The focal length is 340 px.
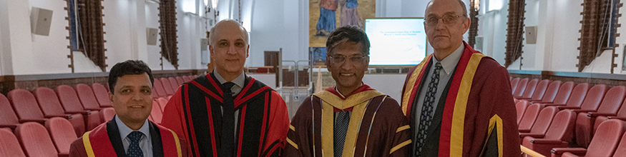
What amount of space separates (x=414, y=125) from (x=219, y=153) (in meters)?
0.98

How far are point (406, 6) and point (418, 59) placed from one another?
23.8ft

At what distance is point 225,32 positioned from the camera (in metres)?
1.64

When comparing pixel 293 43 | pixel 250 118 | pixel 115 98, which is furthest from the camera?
pixel 293 43

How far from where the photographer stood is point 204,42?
12.3m

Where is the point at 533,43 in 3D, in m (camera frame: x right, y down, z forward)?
(5.54, -0.89, 8.52)

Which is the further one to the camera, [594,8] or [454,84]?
[594,8]

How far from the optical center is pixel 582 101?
5746 mm

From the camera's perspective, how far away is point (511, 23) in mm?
10453

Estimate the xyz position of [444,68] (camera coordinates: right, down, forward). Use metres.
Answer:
(0.65, -0.05, 1.68)

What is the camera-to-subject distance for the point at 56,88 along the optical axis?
16.5 feet

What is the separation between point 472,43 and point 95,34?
13.0 meters

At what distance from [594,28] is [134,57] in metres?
10.0

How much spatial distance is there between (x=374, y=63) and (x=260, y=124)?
350 inches

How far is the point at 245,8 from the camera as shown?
17.3 m

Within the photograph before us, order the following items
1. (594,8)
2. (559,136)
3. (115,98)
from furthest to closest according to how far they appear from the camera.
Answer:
(594,8) > (559,136) > (115,98)

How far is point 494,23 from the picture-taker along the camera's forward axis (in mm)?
11961

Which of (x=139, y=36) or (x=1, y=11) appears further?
(x=139, y=36)

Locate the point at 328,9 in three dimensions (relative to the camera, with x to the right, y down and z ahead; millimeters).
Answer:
(789, -3460, 16984)

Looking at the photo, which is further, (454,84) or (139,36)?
(139,36)

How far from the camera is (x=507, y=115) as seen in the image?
1464 millimetres

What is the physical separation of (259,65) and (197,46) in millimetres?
5925

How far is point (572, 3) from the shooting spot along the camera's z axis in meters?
7.22
